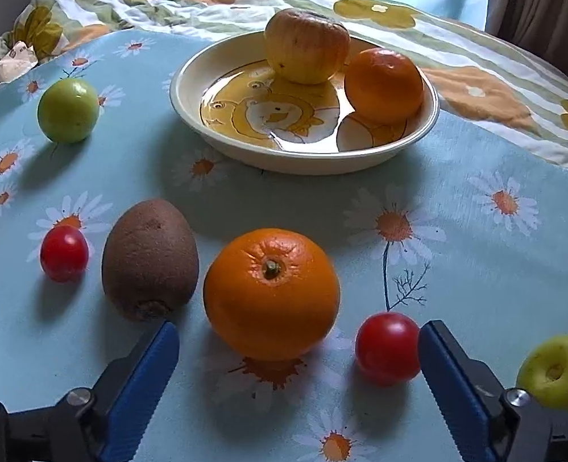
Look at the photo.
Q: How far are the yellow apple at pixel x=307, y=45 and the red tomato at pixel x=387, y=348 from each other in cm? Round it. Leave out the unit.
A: 22
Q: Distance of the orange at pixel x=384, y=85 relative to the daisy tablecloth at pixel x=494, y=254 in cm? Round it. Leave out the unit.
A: 13
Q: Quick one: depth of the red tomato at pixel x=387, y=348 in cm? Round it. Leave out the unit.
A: 13
